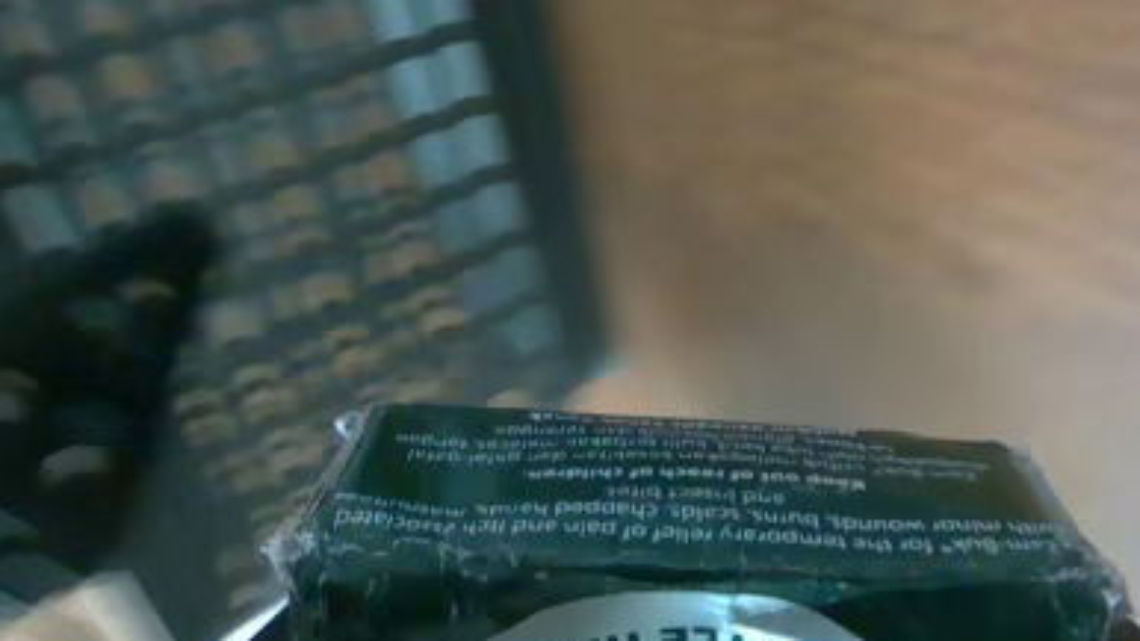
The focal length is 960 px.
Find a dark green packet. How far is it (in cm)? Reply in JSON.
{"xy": [657, 621], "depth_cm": 6.9}
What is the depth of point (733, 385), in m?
0.45
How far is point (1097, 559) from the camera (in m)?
0.07
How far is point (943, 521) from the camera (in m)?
0.07
